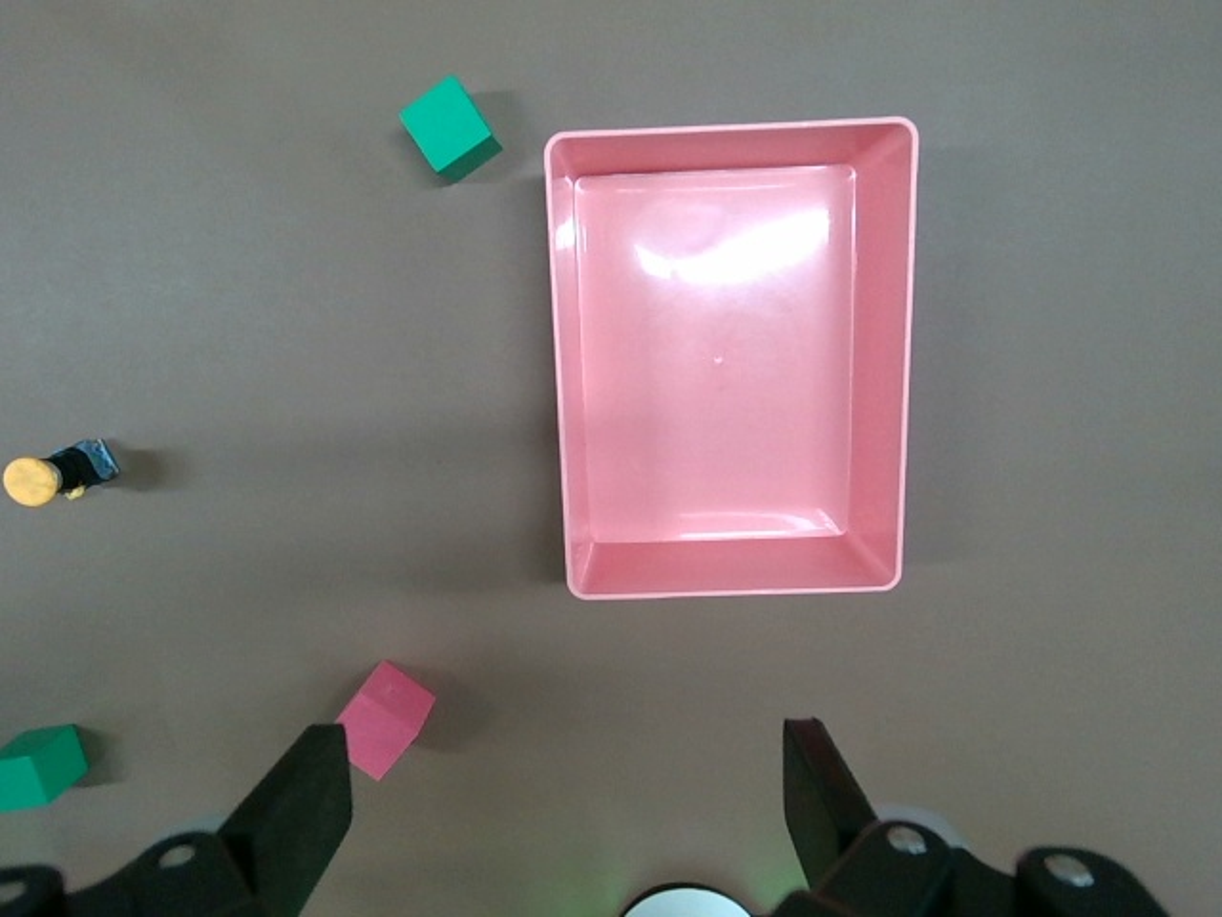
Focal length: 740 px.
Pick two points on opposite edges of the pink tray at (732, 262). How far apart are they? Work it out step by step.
Physical size ≈ 32.5 cm
Opposite edges: (730, 127), (750, 593)
Size in the image = sqrt((750 - 730)^2 + (593 - 127)^2) = 466 px
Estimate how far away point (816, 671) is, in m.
0.654
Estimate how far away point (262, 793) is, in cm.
12.0
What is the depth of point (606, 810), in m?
0.692
